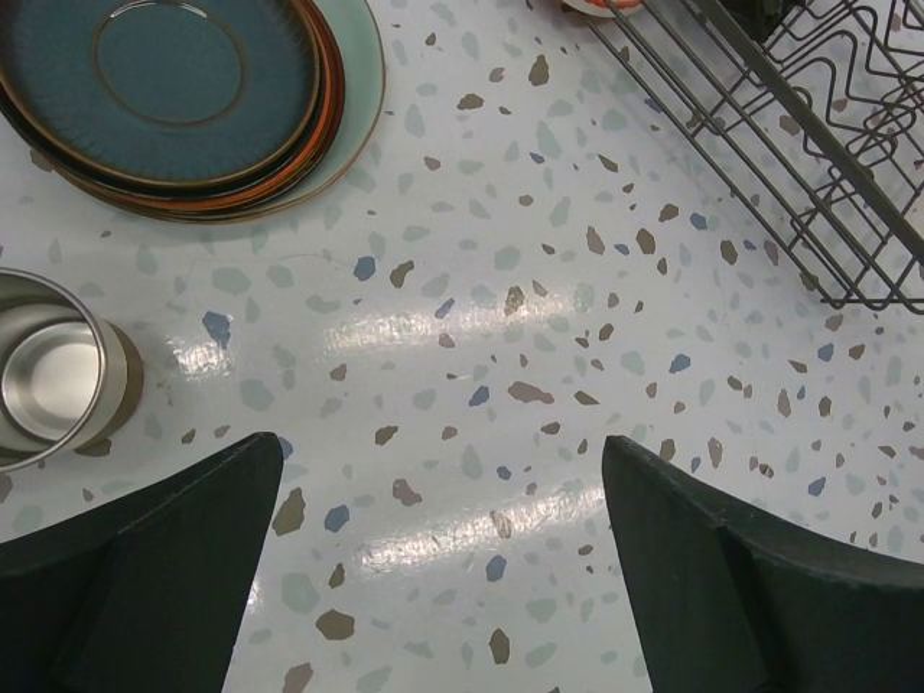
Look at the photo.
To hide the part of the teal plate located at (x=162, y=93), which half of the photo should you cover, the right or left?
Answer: Left
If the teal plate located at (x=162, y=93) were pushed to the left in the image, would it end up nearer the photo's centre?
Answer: No
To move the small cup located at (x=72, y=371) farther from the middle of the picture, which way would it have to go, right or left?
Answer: Left
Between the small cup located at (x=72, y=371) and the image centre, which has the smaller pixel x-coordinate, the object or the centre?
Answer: The object
